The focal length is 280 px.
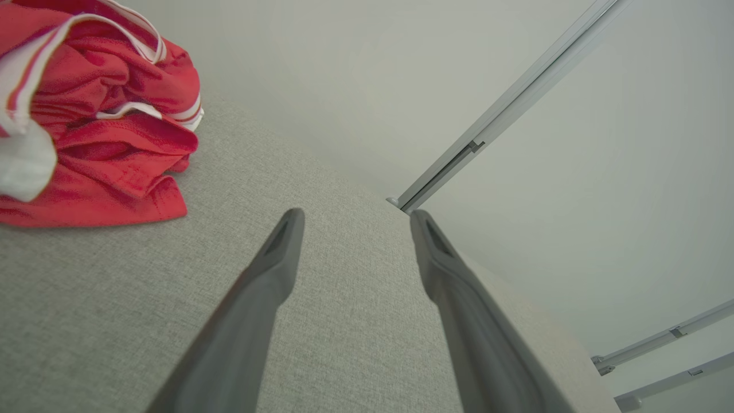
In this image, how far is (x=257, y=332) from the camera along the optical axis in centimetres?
6.6

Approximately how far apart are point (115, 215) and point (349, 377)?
19.5 centimetres

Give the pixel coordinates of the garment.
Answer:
[109, 126]

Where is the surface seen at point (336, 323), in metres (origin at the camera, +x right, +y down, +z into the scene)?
(-0.024, 0.104, 0.232)

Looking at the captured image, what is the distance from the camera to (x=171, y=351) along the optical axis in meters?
0.156

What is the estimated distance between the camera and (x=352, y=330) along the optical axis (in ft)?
0.777

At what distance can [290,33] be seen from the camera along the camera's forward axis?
59.3 centimetres

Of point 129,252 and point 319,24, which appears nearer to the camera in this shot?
point 129,252

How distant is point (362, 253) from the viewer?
1.035ft

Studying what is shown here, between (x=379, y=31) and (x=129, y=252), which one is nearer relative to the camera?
(x=129, y=252)

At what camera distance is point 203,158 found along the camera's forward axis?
269 mm

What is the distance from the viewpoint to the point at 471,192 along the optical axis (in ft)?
2.487

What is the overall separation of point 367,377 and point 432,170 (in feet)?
1.923

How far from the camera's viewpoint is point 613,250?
2.655 feet

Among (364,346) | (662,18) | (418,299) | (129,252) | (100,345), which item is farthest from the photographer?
(662,18)

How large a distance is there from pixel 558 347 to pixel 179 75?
0.670m

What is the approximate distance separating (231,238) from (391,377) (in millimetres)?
173

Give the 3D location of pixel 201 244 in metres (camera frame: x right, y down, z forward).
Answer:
(-0.122, 0.034, 0.208)
